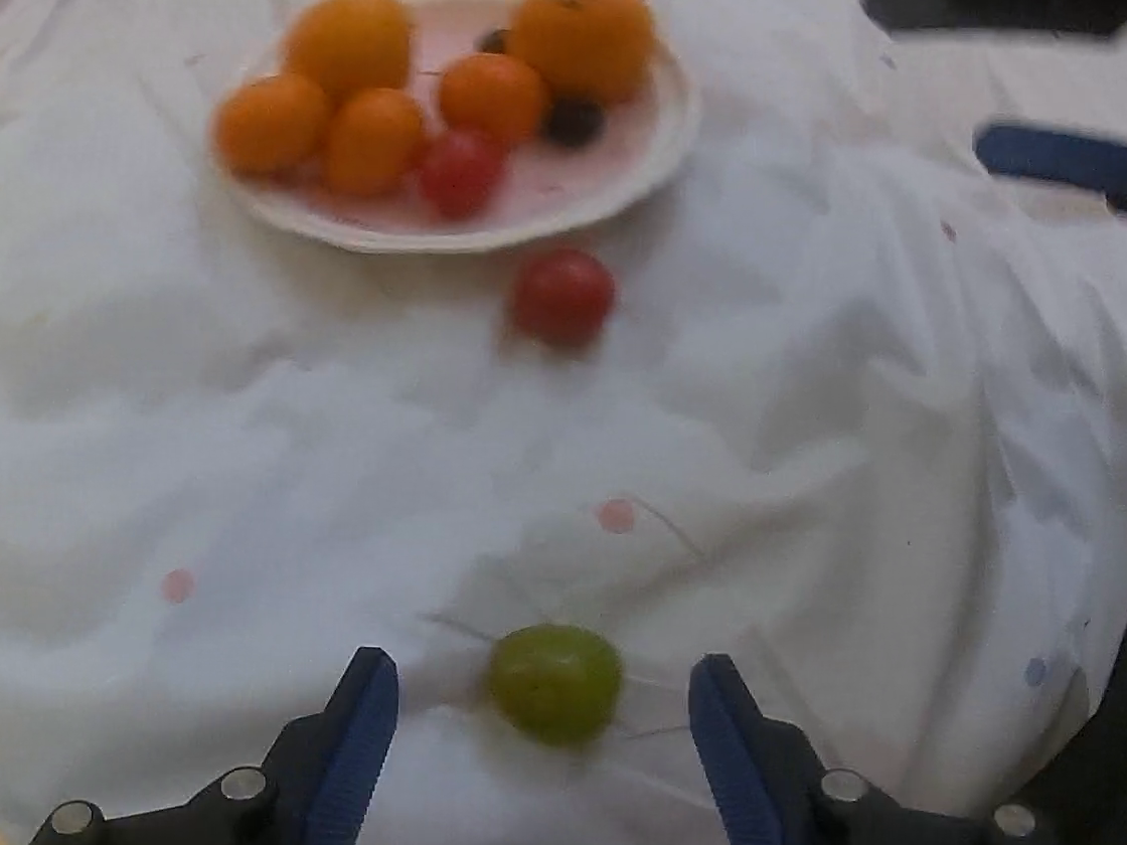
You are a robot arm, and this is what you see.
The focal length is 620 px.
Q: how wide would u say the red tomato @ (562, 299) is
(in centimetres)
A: 3.1
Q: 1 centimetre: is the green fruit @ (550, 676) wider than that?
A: Yes
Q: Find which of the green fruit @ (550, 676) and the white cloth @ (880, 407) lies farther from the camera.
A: white cloth
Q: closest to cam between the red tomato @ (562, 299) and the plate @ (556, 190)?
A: red tomato
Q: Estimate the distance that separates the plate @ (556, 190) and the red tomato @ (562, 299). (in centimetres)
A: 6.6
